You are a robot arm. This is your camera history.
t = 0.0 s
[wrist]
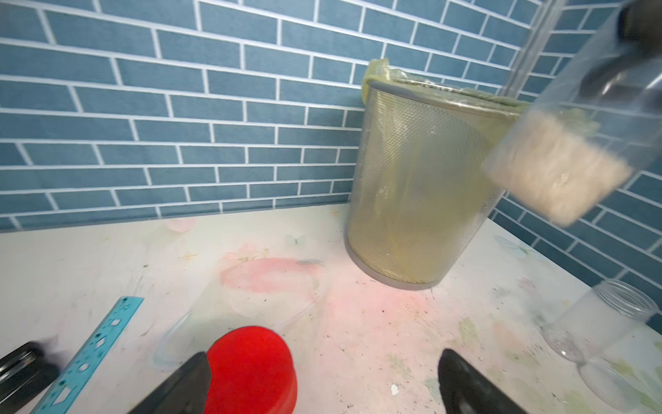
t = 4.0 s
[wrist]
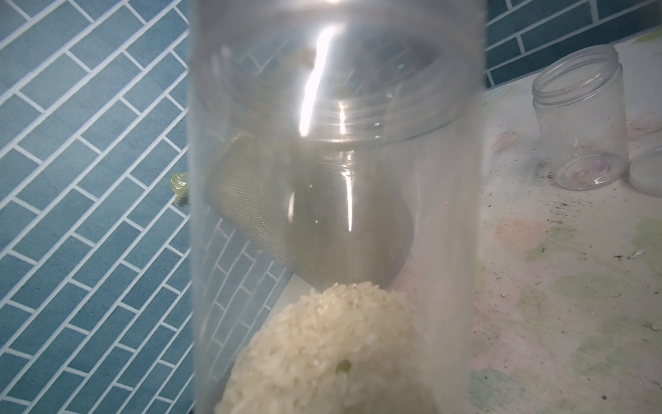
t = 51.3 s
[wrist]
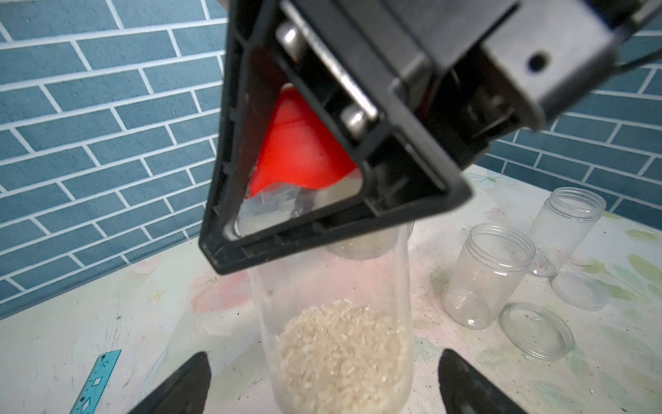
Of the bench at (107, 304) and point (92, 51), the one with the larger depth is the bench at (107, 304).
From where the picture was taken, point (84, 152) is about 0.363 metres away.
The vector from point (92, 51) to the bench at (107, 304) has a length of 0.363 metres.
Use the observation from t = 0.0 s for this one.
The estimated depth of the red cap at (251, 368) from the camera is 0.156 metres.
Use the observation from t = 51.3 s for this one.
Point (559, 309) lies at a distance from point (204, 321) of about 0.517 metres.
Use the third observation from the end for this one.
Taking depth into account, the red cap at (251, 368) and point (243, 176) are 0.430 metres apart.
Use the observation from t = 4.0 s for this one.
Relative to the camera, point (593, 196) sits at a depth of 0.241 metres.
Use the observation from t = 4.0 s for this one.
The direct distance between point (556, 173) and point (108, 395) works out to 0.766 metres.
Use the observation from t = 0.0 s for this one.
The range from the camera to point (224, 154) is 0.478 metres.
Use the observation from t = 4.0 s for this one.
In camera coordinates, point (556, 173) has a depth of 0.259 metres.
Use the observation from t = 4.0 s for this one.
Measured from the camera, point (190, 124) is 0.470 metres away.
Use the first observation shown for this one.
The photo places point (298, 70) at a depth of 0.445 metres.
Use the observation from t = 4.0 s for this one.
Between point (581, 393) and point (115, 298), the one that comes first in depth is point (581, 393).
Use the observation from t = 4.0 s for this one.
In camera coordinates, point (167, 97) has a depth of 0.448 metres.
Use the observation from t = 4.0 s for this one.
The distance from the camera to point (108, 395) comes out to 0.428 metres.
